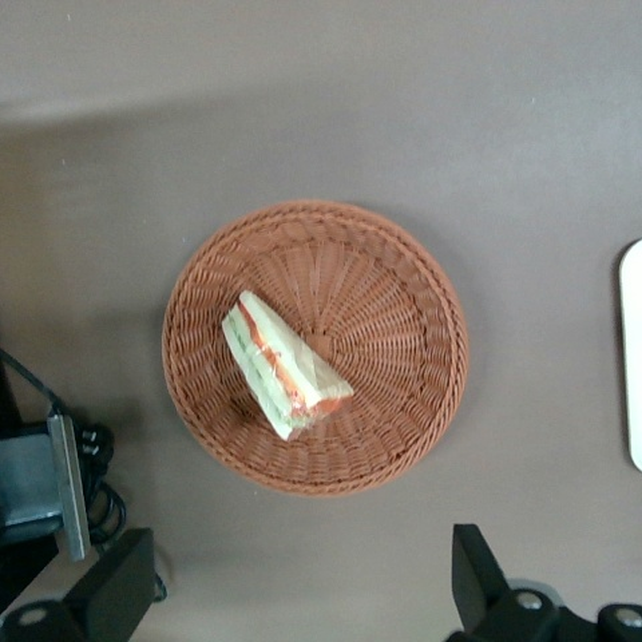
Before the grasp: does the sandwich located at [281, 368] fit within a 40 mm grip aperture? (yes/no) No.
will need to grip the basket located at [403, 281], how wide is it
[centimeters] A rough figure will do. About 29 cm.
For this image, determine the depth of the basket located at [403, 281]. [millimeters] About 516 mm.
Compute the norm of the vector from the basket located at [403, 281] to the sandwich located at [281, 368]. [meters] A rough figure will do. About 0.15 m.
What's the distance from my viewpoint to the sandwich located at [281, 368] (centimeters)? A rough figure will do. About 45 cm.
